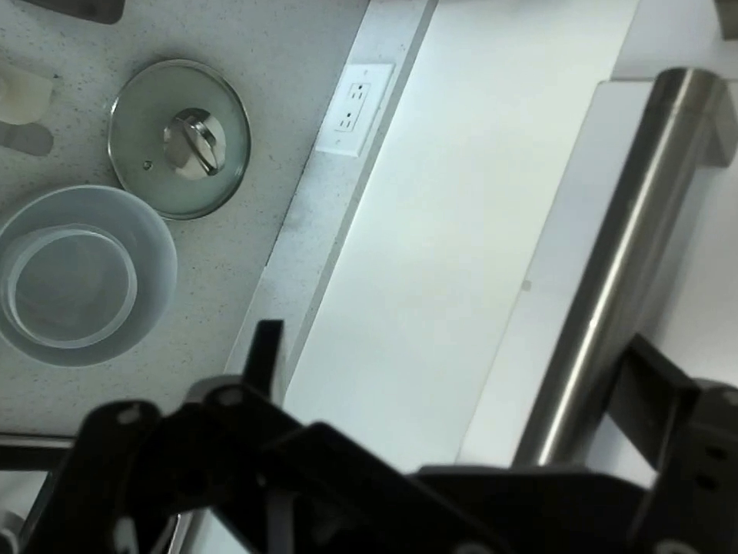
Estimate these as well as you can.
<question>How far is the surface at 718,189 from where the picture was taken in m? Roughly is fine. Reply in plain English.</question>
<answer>The distance from the camera to the surface at 718,189 comes out to 0.17m.</answer>
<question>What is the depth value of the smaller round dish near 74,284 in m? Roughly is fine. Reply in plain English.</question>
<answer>The smaller round dish near 74,284 sits 0.53m from the camera.</answer>
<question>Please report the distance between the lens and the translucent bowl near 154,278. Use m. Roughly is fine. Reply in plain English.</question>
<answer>From the viewpoint of this photo, the translucent bowl near 154,278 is 0.58m away.</answer>
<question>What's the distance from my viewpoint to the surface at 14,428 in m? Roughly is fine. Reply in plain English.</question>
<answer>The distance between the lens and the surface at 14,428 is 0.56m.</answer>
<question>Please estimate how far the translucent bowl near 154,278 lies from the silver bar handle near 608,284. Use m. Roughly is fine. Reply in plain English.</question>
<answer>The silver bar handle near 608,284 lies at a distance from the translucent bowl near 154,278 of about 0.52m.</answer>
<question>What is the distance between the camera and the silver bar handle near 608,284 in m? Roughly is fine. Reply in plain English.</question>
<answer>In this image, the depth of the silver bar handle near 608,284 is roughly 0.14m.</answer>
